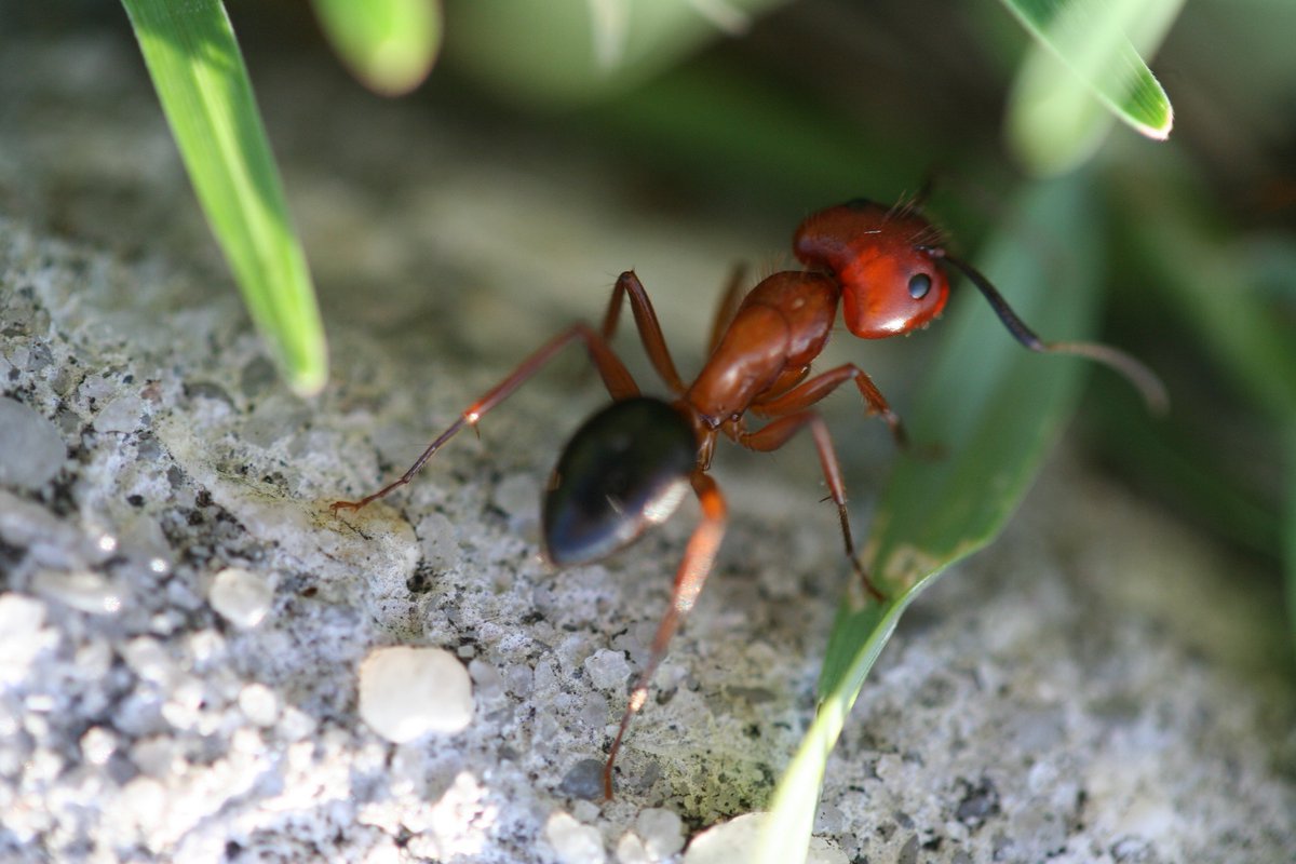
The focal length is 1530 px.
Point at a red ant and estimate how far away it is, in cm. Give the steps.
Pixel: (740, 381)
Edge pixels: (338, 504), (967, 265)
Apparent size = sqrt((967 - 338)^2 + (504 - 265)^2) = 673 px
True size: about 1.1 cm
Distance from the camera = focal length * true size / apparent size = 1530 * 1.1 / 673 = 2.5 cm
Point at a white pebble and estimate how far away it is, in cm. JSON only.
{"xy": [415, 693], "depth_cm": 1.9}
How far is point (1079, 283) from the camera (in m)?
0.03
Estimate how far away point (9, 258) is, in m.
0.02
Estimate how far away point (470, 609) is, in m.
0.02
